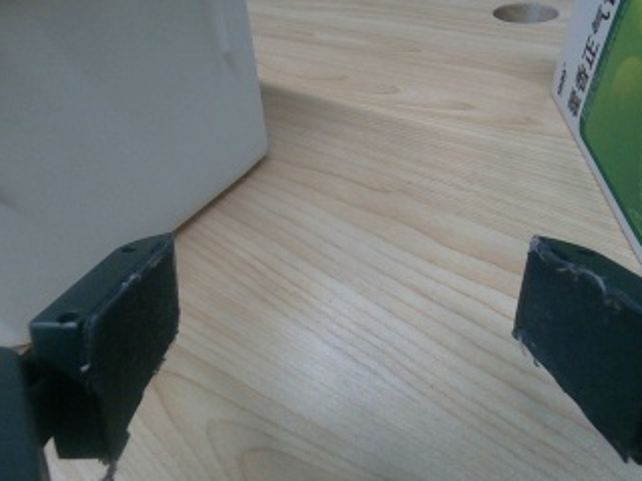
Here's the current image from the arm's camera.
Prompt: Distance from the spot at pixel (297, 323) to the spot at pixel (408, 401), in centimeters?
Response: 4.8 cm.

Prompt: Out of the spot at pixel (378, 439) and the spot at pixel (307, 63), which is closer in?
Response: The spot at pixel (378, 439).

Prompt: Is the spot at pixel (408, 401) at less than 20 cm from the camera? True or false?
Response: True.

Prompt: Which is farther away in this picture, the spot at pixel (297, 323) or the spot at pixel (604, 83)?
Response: The spot at pixel (604, 83).

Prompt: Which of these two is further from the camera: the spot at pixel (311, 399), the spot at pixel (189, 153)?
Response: The spot at pixel (189, 153).

